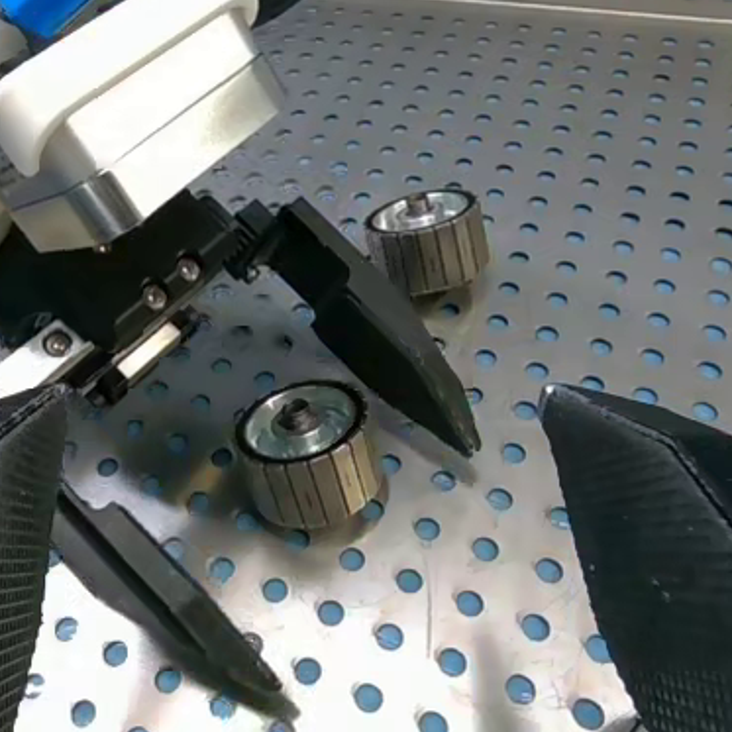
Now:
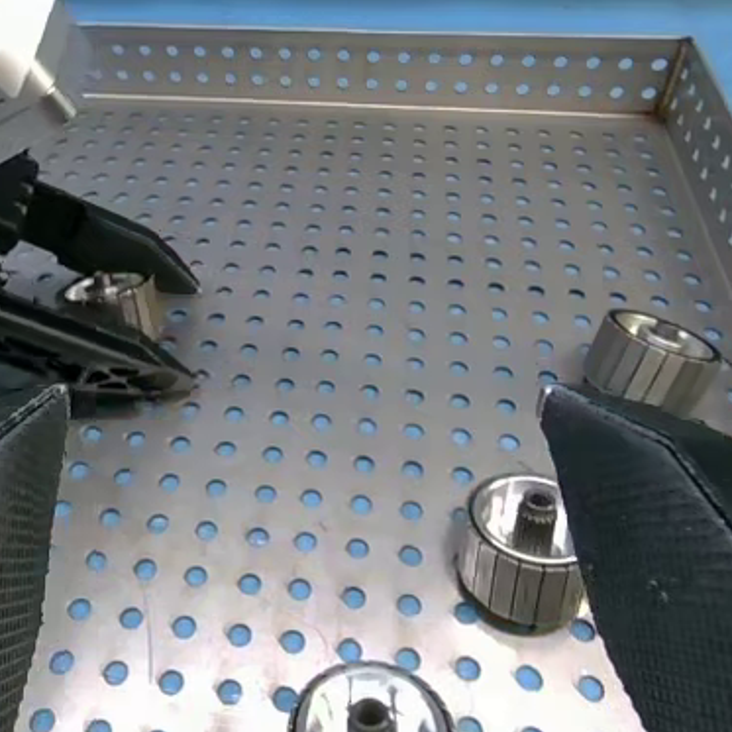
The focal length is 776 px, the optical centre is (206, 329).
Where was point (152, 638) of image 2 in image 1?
[436, 600]
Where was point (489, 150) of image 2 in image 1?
out of view
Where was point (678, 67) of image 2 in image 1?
out of view
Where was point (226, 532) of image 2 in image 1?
[525, 503]
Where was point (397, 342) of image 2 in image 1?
out of view
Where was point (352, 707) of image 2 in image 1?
out of view
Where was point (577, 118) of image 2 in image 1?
out of view
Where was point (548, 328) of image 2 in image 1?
out of view
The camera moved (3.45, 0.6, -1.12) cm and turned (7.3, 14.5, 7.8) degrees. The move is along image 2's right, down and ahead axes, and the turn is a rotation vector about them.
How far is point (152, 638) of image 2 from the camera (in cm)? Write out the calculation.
Same point in image 1: (436, 600)
Lens distortion: small
Corrected for the turn = (436, 600) rotated by (-7.3, -14.5, -7.8) degrees = (281, 679)
Parallax in x = 281 - 152 = 129 px
Pixels from centre = 281 - 206 = 75 px
Depth = (focal length · move right - pixels from centre · move ahead) / parallax = (776 · 3.45 - 75 · (-1.12)) / 129 = (2677.2 - (-84)) / 129 = 2761.2 / 129 = 21.4 cm
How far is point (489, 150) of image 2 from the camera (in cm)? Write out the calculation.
Same point in image 1: out of view, so can't triangulate
Depth ≈ 36.1 cm
